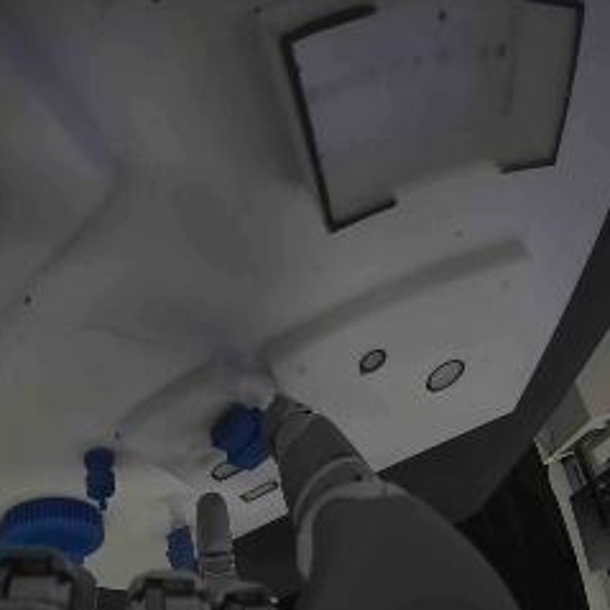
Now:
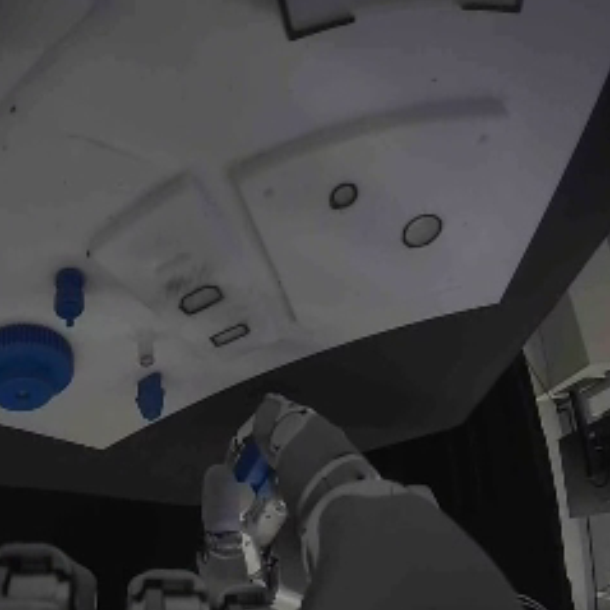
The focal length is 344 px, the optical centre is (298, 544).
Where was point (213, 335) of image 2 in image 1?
[243, 494]
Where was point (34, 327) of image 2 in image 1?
[63, 500]
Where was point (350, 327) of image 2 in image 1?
[375, 465]
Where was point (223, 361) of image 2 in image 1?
[252, 512]
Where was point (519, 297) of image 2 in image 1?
[532, 405]
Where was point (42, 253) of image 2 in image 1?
[69, 436]
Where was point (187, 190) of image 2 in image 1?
[218, 374]
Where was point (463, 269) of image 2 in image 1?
[481, 395]
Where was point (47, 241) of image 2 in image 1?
[75, 427]
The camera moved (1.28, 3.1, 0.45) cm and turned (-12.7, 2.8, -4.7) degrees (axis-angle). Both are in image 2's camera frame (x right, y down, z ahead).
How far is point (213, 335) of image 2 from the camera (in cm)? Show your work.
Match in image 1: (243, 494)
Lens distortion: too large to triangulate
Depth ≈ 20.5 cm
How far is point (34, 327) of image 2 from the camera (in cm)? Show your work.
Match in image 1: (63, 500)
Lens distortion: too large to triangulate
Depth ≈ 14.0 cm
